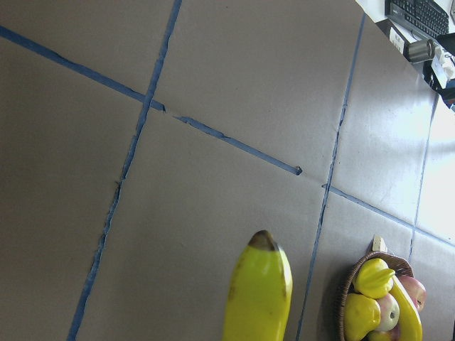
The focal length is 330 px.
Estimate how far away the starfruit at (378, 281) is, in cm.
66.9
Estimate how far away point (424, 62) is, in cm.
103.2
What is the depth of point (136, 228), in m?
0.409
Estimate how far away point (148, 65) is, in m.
0.416
